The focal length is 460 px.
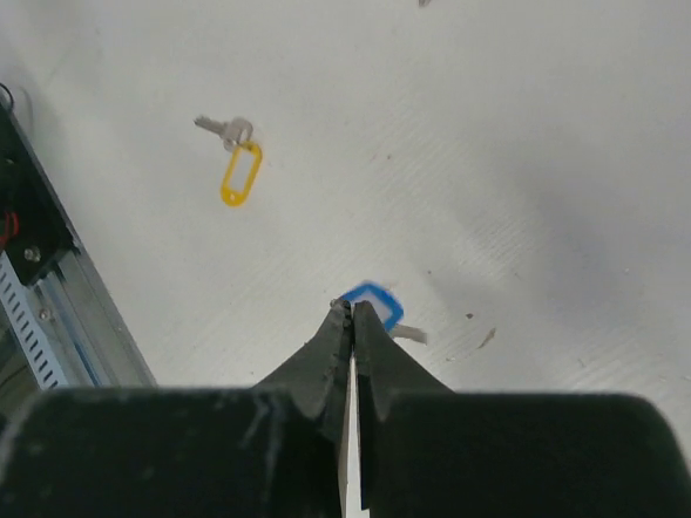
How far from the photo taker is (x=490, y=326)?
26.4 centimetres

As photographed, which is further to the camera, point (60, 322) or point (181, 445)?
point (60, 322)

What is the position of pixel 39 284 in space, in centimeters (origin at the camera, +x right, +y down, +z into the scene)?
(-28.2, 2.3, 42.5)

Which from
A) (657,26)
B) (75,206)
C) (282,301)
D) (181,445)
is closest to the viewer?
(181,445)

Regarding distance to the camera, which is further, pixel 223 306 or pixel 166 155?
pixel 166 155

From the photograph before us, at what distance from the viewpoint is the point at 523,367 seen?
10.10 inches

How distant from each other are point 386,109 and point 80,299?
312 mm

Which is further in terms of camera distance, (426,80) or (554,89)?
(426,80)

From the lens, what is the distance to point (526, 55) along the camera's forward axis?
0.26 m

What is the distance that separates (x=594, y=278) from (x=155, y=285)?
31.2 cm

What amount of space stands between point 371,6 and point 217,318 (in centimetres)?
24.2

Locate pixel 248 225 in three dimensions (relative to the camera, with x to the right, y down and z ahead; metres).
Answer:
(-0.070, -0.024, 0.332)

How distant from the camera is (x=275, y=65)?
12.77 inches

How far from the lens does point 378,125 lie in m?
0.29

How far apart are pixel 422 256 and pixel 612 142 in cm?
12.1

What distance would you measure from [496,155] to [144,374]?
12.38 inches

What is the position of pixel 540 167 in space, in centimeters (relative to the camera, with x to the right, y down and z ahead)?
(11.0, -5.2, 25.4)

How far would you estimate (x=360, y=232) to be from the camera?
0.30 m

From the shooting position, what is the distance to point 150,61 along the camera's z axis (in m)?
0.37

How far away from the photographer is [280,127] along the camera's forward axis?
32.2 centimetres

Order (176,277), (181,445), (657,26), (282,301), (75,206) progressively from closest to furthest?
(181,445) < (657,26) < (282,301) < (176,277) < (75,206)

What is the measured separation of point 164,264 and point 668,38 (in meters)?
0.36

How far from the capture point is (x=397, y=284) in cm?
28.7
